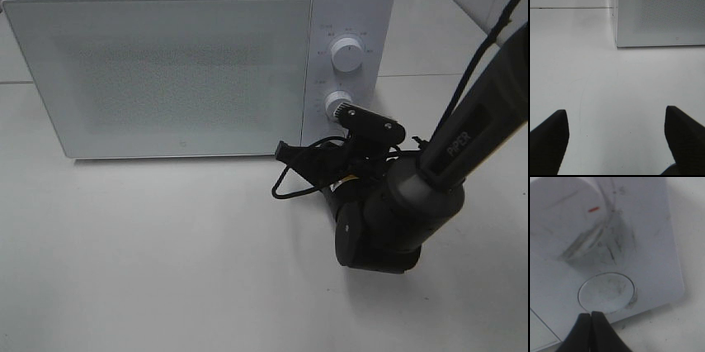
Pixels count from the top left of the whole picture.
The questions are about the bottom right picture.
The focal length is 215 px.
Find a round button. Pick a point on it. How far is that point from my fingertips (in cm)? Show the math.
Where the fingertips would meet: at (589, 328), depth ~ 12.0 cm
Round button: at (607, 291), depth ~ 13.4 cm
Forward = object depth - fingertip depth = 13.4 - 12.0 = 1.4 cm
Right of the fingertips ~ 1.1 cm
Down from the fingertips ~ -2.0 cm
Straight-line distance = sqrt(forward**2 + right**2 + down**2) = sqrt(1.4**2 + 1.1**2 + (-2.0)**2) = 2.7 cm
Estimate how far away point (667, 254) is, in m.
0.121
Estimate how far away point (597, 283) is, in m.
0.129
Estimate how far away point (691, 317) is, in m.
0.154
